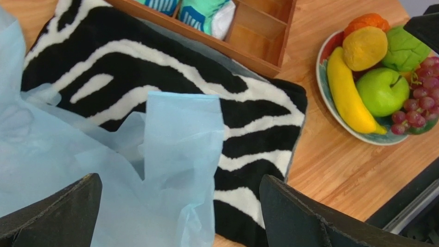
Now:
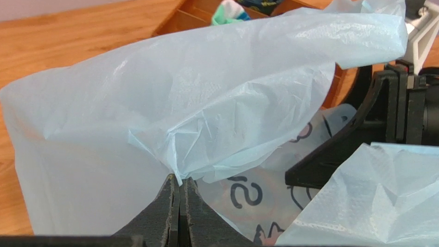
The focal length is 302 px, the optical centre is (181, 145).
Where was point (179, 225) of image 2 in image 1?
on the gripper
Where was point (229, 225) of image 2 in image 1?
on the gripper
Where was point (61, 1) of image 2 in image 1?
out of view
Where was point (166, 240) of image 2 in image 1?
on the gripper
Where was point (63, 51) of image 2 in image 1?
out of view
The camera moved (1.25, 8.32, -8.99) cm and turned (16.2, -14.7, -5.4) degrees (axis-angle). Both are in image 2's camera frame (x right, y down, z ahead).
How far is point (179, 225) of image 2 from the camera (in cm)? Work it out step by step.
In image 1: it moves with the camera, so can't triangulate
Depth ≈ 9.1 cm
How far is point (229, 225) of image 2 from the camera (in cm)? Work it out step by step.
In image 1: it moves with the camera, so can't triangulate
Depth ≈ 8.8 cm
